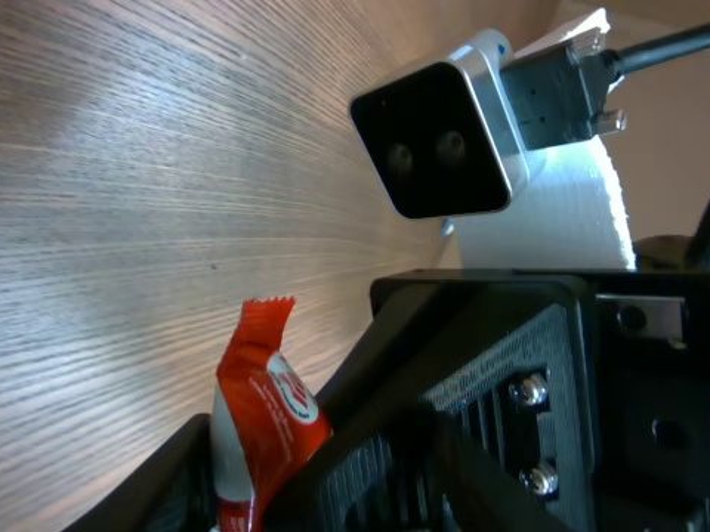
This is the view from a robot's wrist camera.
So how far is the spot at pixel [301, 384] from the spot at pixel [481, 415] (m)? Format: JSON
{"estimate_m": 0.037}

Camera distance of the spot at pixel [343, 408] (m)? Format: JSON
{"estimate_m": 0.100}

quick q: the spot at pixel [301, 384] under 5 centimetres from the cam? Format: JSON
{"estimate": false}

